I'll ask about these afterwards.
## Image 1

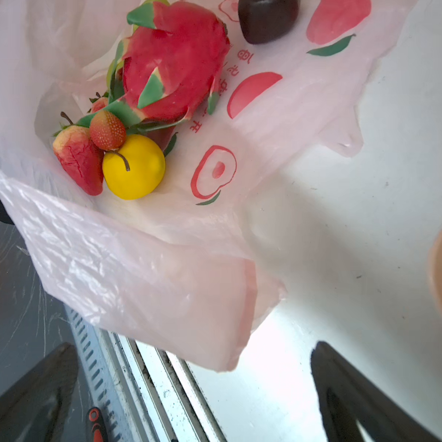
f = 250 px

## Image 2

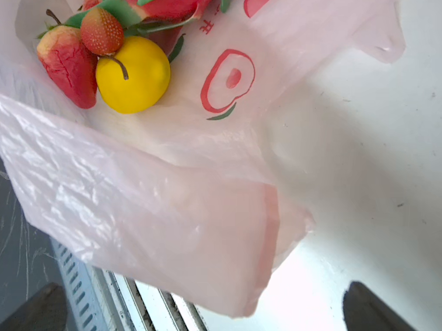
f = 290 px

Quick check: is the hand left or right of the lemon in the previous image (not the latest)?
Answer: right
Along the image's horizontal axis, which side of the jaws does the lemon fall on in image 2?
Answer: left
